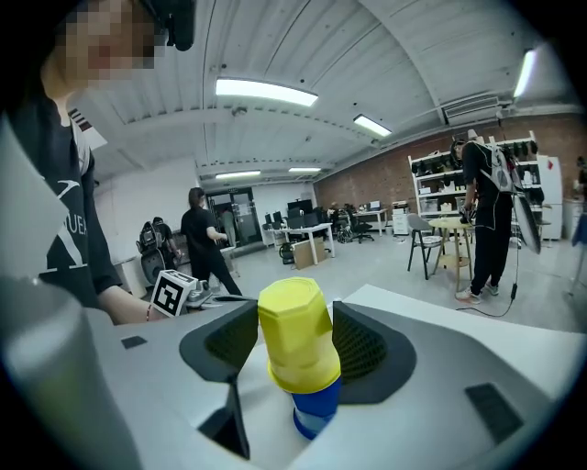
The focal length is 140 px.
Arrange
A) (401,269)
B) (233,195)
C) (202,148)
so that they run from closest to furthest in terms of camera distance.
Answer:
(401,269), (202,148), (233,195)

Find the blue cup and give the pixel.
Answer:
(316, 409)

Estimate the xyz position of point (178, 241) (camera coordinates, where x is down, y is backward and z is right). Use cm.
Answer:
(13.5, -219.8, -221.8)

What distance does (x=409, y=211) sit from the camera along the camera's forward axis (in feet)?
10.582

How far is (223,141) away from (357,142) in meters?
3.550

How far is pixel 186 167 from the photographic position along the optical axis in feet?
7.504

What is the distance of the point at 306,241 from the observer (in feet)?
8.802

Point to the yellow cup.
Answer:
[295, 336]

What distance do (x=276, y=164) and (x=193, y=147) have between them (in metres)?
2.435

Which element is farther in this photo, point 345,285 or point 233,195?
point 233,195

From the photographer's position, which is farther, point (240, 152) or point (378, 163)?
point (378, 163)

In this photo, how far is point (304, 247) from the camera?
2.671 m

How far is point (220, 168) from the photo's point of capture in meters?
3.304

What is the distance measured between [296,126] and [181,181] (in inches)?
99.02

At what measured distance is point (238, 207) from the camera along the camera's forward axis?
17.470 ft

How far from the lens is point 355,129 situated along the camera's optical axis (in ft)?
8.985

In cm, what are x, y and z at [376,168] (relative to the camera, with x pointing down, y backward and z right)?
(-212.0, -380.9, 261.7)

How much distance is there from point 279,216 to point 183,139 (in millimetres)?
2954

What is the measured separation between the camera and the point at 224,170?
3366 mm
